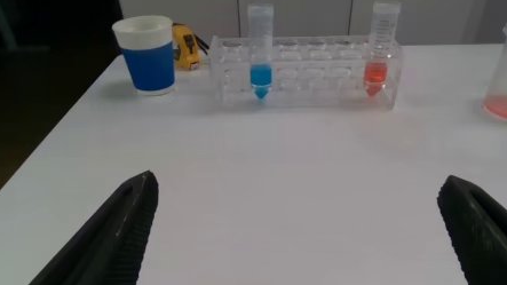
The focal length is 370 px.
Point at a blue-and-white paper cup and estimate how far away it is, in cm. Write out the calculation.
Location: (144, 32)
Edges: (142, 16), (145, 94)
Size in pixels = sqrt((145 - 142)^2 + (94 - 16)^2) = 78 px
Real size: about 10.7 cm
Distance from the camera = focal length * real size / size in pixels = 370 * 10.7 / 78 = 50.8 cm
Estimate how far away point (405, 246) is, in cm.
30.0
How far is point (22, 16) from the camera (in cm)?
295.3
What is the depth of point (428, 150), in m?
0.41
